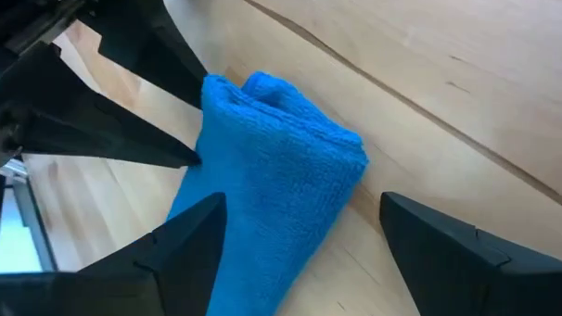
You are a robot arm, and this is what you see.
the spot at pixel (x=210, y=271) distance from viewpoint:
8.7cm
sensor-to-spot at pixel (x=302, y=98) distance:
12.1cm
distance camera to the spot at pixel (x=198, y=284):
7.8cm
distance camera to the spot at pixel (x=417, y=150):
10.5cm
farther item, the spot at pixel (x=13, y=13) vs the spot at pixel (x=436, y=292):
the spot at pixel (x=13, y=13)
